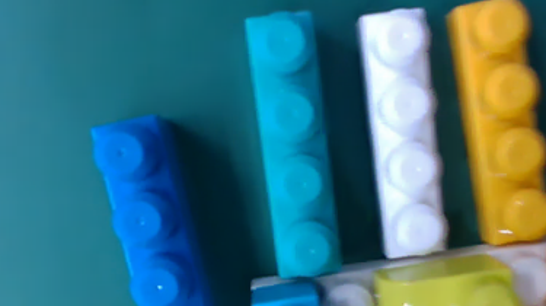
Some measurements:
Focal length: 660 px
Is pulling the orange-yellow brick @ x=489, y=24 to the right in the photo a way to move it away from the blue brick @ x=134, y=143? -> Yes.
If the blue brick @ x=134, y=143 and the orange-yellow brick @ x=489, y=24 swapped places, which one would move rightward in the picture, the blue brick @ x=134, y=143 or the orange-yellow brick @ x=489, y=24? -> The blue brick.
